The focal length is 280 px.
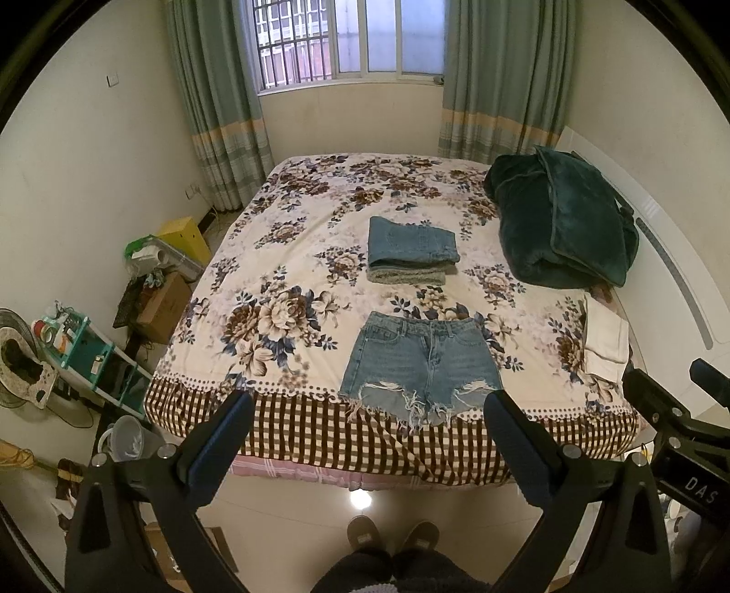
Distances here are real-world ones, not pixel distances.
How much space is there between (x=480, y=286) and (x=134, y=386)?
167.5 cm

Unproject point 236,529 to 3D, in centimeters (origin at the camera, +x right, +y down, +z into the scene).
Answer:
(-56.6, 96.6, 84.5)

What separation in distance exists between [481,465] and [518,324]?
496 mm

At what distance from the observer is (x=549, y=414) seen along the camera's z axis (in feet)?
2.172

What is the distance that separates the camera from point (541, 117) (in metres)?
1.313

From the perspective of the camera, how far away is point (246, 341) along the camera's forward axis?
0.856 metres

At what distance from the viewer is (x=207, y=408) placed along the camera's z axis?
713 mm

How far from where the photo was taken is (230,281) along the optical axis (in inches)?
40.56

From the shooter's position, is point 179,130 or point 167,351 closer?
point 167,351

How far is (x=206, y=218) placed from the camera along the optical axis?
2.136 meters

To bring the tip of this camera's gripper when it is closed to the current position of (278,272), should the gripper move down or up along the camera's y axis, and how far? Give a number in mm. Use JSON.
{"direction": "up", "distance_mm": 178}

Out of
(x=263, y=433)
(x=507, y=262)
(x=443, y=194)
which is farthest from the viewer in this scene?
(x=443, y=194)

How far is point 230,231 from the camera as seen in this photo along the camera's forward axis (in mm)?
1275

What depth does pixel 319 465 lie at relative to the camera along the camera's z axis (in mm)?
628

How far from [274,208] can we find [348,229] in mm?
454

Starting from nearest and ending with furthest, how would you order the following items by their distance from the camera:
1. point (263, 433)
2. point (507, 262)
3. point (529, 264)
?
1. point (263, 433)
2. point (529, 264)
3. point (507, 262)

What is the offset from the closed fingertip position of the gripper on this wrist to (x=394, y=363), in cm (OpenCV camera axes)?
(8.4, 12.2, 66.9)

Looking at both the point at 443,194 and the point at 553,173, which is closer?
the point at 553,173

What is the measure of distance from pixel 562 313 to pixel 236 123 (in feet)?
7.655

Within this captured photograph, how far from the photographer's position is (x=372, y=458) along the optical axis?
0.637 meters

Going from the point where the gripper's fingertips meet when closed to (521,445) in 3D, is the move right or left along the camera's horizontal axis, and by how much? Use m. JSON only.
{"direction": "right", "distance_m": 0.063}

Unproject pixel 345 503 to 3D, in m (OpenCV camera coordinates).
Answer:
(-0.083, 0.804, 0.954)

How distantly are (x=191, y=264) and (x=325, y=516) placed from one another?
5.530 ft

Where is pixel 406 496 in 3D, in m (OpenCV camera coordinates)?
(0.170, 0.777, 0.967)

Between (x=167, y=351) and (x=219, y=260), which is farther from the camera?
(x=219, y=260)

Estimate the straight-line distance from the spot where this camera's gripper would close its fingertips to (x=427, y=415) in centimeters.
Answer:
63.1

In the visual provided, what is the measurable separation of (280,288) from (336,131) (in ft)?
4.754
